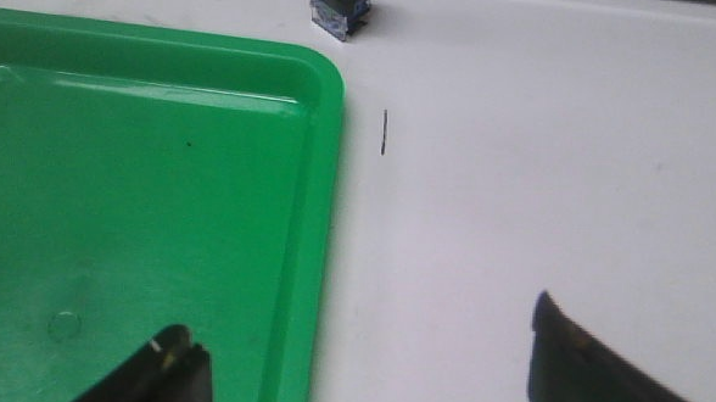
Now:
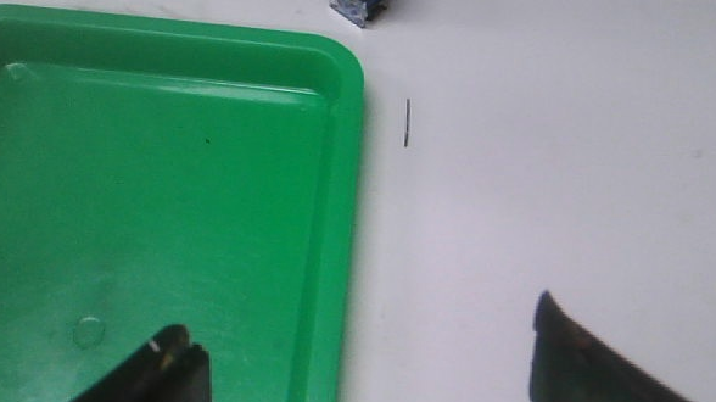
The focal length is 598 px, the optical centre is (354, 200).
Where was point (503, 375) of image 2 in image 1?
[472, 374]
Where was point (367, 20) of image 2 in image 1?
[347, 33]
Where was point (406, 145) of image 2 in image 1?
[383, 153]
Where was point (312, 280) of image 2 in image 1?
[287, 278]
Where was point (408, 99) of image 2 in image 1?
[385, 109]
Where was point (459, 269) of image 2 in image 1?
[431, 272]
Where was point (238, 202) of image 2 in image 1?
[217, 203]
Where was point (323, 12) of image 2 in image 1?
[305, 25]
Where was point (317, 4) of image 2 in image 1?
[299, 17]
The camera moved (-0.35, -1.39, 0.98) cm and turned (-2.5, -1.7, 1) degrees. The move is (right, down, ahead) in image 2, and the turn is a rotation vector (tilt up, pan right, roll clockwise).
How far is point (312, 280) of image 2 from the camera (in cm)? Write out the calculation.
In image 1: (287, 278)
Lens distortion: small
Corrected for the turn = (287, 278) rotated by (2.5, 1.7, -1) degrees = (306, 252)
Shift in y = 252 - 280 = -28 px
Pixels from centre = 252 - 200 = 52 px
Depth = (focal length * move down - pixels from centre * move ahead) / shift = (598 * (-1.39) - 52 * 0.98) / (-28) = (-831.22 - 50.96) / (-28) = -882.18 / (-28) = 31.5 cm
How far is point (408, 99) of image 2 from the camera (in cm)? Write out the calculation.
In image 1: (385, 109)
Lens distortion: small
Corrected for the turn = (385, 109) rotated by (2.5, 1.7, -1) degrees = (401, 81)
Shift in y = 81 - 99 = -18 px
Pixels from centre = 81 - 200 = -119 px
Depth = (focal length * move down - pixels from centre * move ahead) / shift = (598 * (-1.39) - (-119) * 0.98) / (-18) = (-831.22 - (-116.62)) / (-18) = -714.6 / (-18) = 39.7 cm
